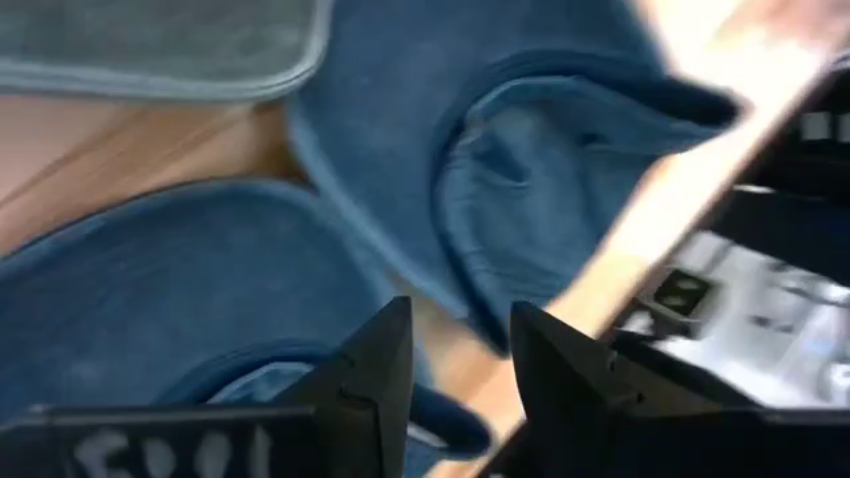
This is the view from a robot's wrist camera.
One statement says the carried hat seen at (207,284) is right of the image centre; another says it is left. Which should be accepted, the second or the first? The second
I want a half-size crop that excludes the carried hat seen at (207,284). Which half do I discard, right or left? Left
